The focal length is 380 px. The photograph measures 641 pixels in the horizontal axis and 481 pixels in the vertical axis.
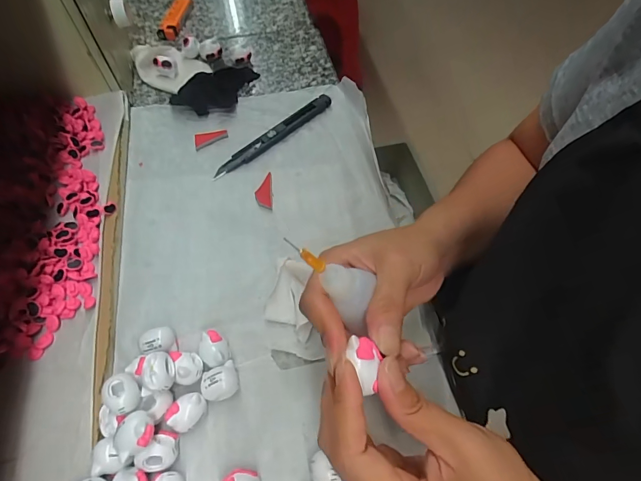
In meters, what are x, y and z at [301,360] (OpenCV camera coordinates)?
(-0.014, 0.086, 0.277)

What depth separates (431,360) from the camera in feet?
0.92

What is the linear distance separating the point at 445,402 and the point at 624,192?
0.534 ft

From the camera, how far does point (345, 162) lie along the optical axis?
37.1 cm

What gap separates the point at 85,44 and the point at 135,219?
0.558 feet

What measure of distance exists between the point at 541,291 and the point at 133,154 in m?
0.36

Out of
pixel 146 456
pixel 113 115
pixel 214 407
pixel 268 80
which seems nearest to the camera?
pixel 146 456

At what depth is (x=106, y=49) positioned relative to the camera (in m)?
0.38

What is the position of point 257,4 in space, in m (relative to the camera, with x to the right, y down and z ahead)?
(-0.089, -0.326, 0.528)

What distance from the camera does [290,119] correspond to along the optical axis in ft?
1.29

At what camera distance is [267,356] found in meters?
0.28

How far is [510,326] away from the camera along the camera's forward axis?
230mm

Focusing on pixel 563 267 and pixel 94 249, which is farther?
pixel 94 249

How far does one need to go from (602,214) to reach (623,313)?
0.162 feet

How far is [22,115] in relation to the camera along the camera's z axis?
0.34m

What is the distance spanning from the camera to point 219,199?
0.35 m

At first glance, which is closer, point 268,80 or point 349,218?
point 349,218

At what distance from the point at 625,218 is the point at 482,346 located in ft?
0.33

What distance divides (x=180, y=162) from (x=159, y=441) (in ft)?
0.80

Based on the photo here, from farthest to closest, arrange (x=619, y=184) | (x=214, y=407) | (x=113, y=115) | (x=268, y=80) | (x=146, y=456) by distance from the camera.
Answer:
(x=268, y=80), (x=113, y=115), (x=214, y=407), (x=146, y=456), (x=619, y=184)

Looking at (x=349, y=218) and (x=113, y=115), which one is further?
(x=113, y=115)

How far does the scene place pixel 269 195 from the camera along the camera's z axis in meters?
0.35

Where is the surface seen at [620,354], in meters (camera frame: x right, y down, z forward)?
(0.141, 0.054, 0.188)
